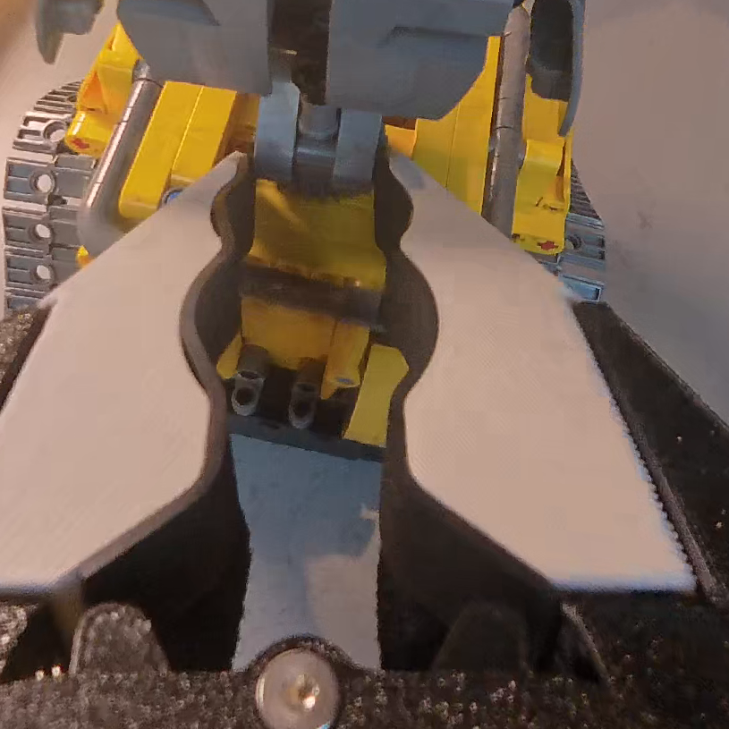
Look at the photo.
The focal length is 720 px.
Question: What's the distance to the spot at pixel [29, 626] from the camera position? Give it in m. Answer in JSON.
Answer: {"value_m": 0.063}

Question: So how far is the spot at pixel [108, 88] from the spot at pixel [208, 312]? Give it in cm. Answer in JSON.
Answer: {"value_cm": 8.9}

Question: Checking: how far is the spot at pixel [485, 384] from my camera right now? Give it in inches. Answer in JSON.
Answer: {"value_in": 3.4}

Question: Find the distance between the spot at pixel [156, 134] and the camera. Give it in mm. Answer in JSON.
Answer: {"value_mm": 143}

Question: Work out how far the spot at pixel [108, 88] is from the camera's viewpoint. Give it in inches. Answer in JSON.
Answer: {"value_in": 6.1}

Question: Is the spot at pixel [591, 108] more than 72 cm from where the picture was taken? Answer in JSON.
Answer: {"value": false}

